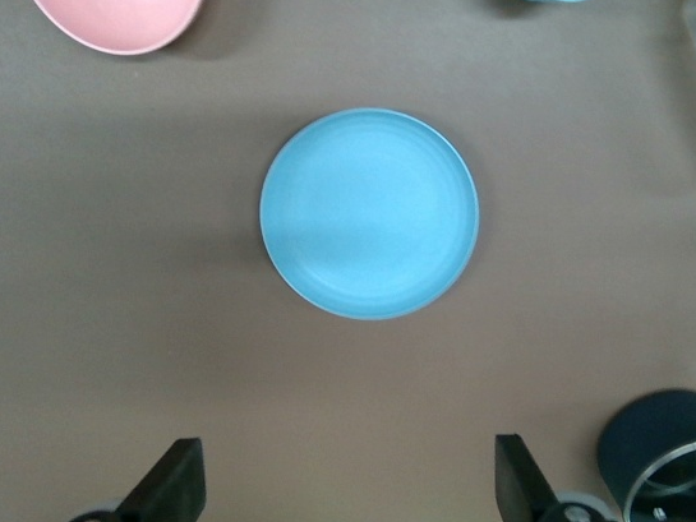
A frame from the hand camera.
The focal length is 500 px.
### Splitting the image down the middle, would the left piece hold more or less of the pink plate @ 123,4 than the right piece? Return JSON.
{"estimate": "more"}

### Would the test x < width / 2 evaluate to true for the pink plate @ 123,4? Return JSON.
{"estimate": "yes"}

